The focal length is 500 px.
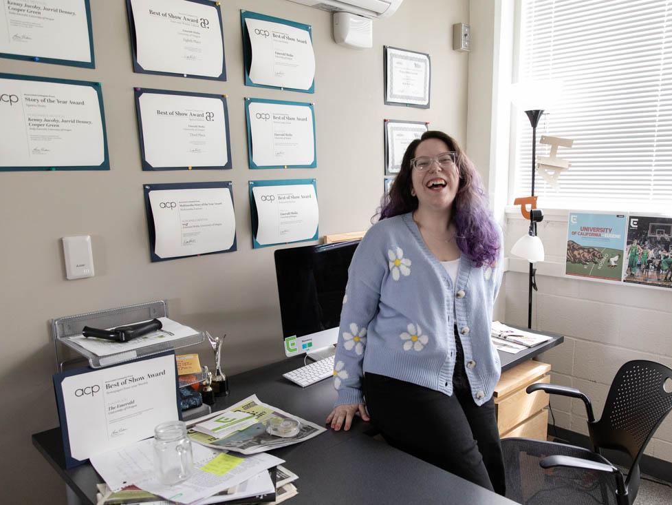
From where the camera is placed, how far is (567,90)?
269 cm

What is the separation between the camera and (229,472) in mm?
1200

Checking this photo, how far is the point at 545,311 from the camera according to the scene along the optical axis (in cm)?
283

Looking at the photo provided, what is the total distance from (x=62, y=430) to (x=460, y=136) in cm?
241

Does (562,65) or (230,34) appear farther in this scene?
(562,65)

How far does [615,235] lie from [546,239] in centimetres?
36

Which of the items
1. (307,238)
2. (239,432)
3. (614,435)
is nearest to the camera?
(239,432)

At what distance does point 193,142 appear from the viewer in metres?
1.79

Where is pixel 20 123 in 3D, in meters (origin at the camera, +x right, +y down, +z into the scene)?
(-0.89, -0.37, 1.45)

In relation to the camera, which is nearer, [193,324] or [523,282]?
[193,324]

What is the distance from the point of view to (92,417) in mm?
1296

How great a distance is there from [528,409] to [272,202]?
142 cm

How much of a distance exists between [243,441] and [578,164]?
228 cm

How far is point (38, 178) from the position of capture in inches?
58.9

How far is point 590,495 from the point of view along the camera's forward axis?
5.07ft

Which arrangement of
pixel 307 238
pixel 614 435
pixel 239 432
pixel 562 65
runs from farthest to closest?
pixel 562 65
pixel 307 238
pixel 614 435
pixel 239 432

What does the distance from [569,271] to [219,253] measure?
1.85 meters

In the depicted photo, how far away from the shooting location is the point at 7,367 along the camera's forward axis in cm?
148

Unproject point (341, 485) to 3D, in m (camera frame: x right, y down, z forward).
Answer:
(0.01, 0.54, 1.17)

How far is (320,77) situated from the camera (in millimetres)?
2164

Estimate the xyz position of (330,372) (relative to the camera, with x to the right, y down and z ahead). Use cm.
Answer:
(-2, 44, 187)

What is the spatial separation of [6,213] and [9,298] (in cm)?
25
